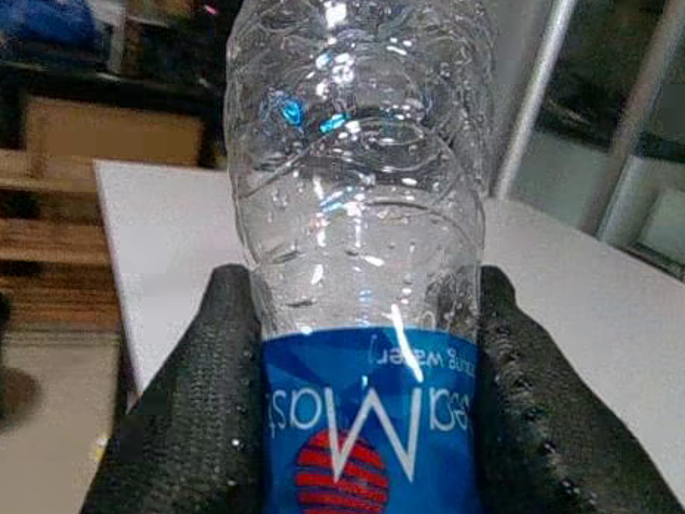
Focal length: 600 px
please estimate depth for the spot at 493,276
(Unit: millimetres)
The camera is 95 mm from the spot at 493,276.
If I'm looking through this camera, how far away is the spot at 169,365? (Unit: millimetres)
About 70 mm.
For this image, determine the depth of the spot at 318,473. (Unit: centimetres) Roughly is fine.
It's 7 cm away.
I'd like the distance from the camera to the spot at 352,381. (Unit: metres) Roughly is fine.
Depth: 0.07 m.
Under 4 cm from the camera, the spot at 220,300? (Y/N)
N
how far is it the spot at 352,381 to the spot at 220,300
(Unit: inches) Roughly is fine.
~1 in
